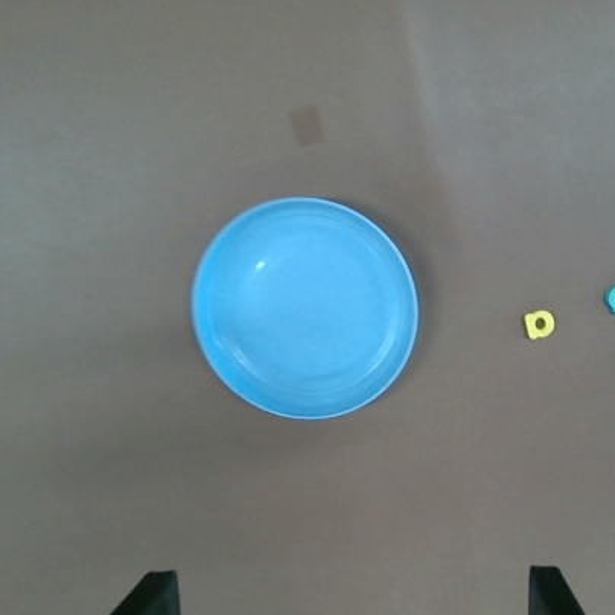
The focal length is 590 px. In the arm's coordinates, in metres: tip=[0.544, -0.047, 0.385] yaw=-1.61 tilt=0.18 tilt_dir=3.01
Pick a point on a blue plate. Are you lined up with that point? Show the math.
Blue plate: pixel (306, 312)
Going straight down, the gripper lands at: (389, 313)
Gap right in the picture ≈ -0.076 m
Gap up in the picture ≈ 0.001 m
Picture right, in the arm's axes = (cos(yaw), sin(yaw)) = (cos(-1.61), sin(-1.61)) = (-0.039, -0.999)
Picture up, in the arm's axes = (-sin(yaw), cos(yaw)) = (0.999, -0.039)
Move = gap right × picture right + gap up × picture up = -0.076 × (-0.039, -0.999) + 0.001 × (0.999, -0.039) = (0.004, 0.076) m
New position = tip + move = (0.544, -0.047) + (0.004, 0.076) = (0.548, 0.029) m
Length of the move = √(0.004² + 0.076²) = 0.076 m
Lined up (within 0.02 m)? 0.076 ≥ 0.02, so no
